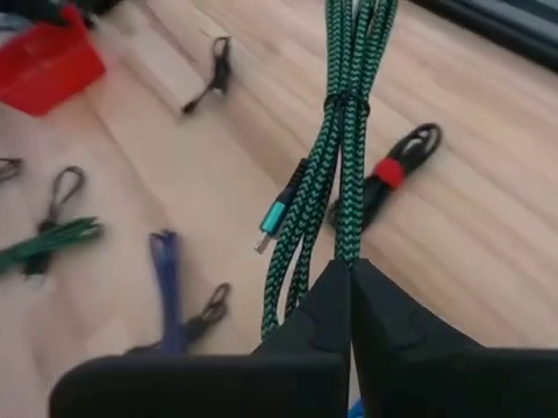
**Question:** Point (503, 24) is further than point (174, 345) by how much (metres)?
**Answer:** 0.052 m

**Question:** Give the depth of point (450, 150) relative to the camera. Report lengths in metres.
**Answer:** 0.342 m

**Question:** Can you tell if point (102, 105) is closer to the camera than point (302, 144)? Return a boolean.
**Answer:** false

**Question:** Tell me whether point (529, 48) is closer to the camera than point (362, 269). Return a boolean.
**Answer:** false

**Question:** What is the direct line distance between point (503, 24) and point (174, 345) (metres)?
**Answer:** 0.442 m

